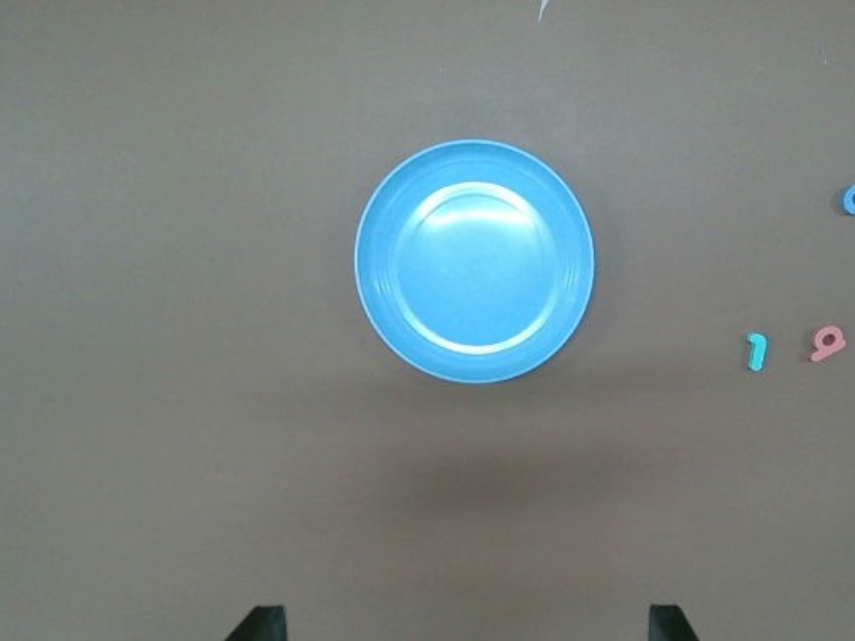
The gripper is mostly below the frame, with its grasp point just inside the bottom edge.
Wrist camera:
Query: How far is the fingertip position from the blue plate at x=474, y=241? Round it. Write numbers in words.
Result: forty centimetres
